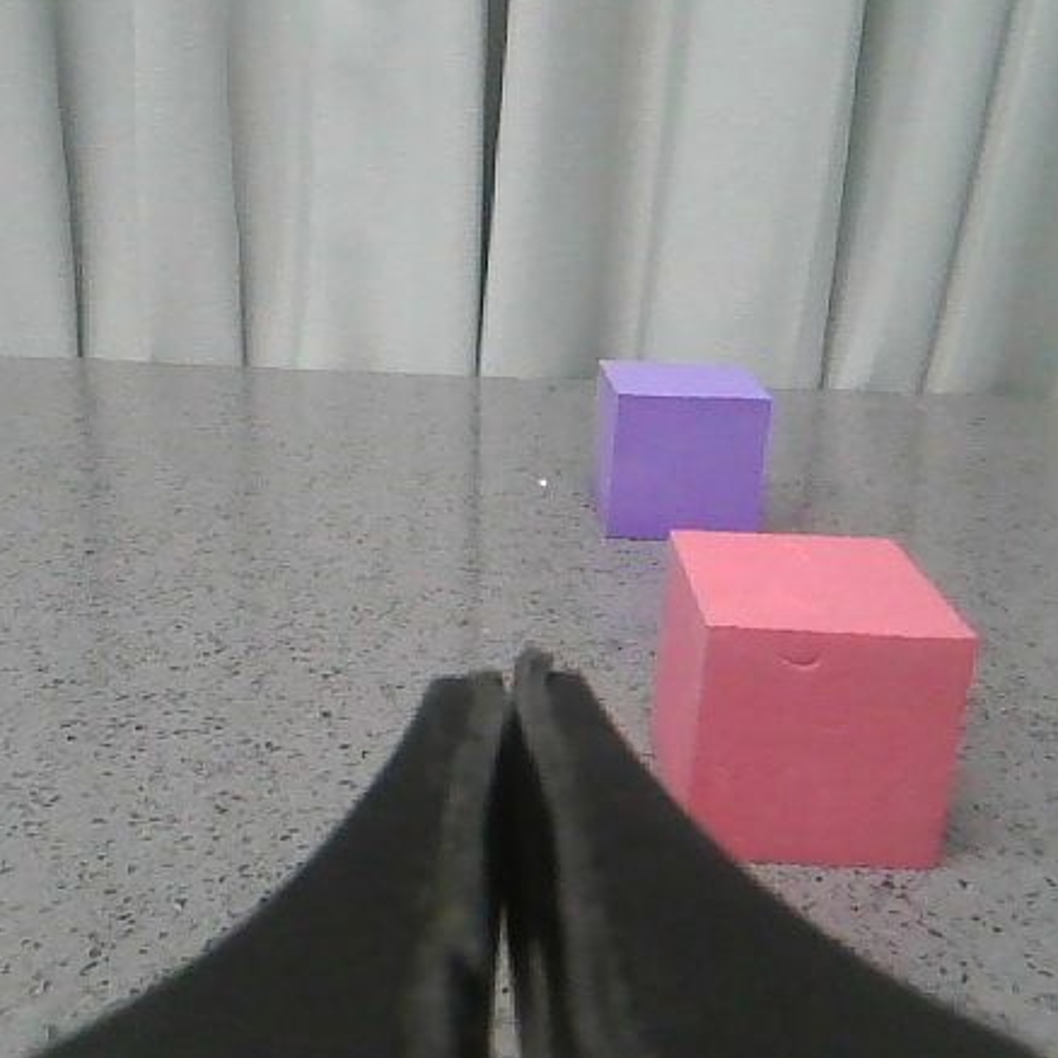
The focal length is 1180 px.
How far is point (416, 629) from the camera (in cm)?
38.8
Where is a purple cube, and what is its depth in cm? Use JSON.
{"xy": [682, 423], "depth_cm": 45.9}
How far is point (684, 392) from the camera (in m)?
0.461
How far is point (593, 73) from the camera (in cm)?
68.4
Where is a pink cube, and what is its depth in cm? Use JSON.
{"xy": [817, 663], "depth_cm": 26.1}
